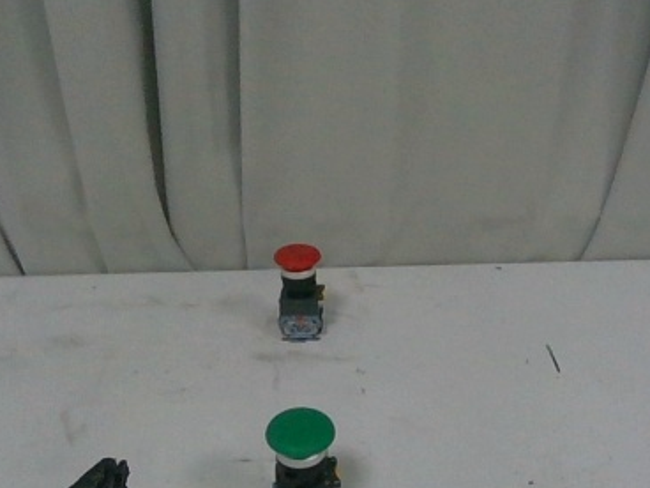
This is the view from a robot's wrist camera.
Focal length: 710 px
For a two-finger grasp, how wide is the green button at pixel (x=301, y=432)? Use centimetres. Tell me briefly. I'd put it at 3.7 cm.
